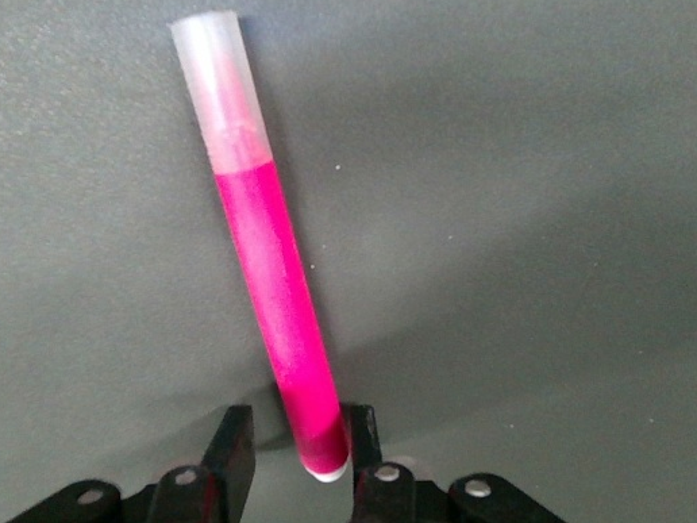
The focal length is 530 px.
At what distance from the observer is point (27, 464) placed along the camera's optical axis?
0.161m

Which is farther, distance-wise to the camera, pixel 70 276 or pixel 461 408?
pixel 461 408

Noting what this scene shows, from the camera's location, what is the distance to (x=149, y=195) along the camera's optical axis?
13.8cm

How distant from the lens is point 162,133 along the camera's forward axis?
0.437ft

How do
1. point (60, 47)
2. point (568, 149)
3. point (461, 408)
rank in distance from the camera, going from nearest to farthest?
point (60, 47)
point (568, 149)
point (461, 408)

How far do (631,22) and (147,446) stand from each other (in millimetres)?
184

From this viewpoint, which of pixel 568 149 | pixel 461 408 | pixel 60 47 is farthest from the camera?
pixel 461 408

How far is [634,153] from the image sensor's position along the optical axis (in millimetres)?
147

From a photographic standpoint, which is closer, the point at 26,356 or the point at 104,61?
the point at 104,61

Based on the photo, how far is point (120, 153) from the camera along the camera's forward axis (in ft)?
0.439

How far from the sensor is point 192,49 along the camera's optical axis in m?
0.120

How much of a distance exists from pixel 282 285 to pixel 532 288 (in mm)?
75

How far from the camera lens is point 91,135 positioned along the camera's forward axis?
132 mm

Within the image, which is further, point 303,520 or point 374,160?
point 303,520

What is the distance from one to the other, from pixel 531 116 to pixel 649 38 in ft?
0.115

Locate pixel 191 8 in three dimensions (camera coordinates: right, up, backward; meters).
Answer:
(-0.038, 0.061, -0.125)

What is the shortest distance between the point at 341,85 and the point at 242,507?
0.386 feet

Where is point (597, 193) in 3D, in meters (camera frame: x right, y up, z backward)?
(0.071, 0.019, -0.150)

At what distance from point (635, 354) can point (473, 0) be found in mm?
119

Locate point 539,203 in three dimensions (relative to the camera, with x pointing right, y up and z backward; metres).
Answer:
(0.054, 0.016, -0.149)

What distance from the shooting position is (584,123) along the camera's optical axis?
5.61 inches

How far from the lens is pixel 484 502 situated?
106 mm

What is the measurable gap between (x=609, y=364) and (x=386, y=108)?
0.109 m
